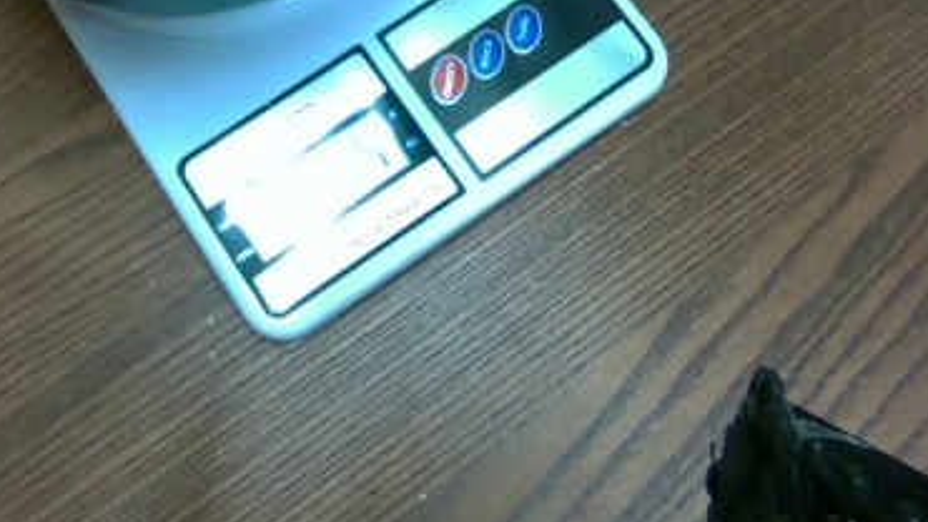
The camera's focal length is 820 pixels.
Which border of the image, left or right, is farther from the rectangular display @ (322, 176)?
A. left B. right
B.
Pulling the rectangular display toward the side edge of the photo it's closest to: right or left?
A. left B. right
A.
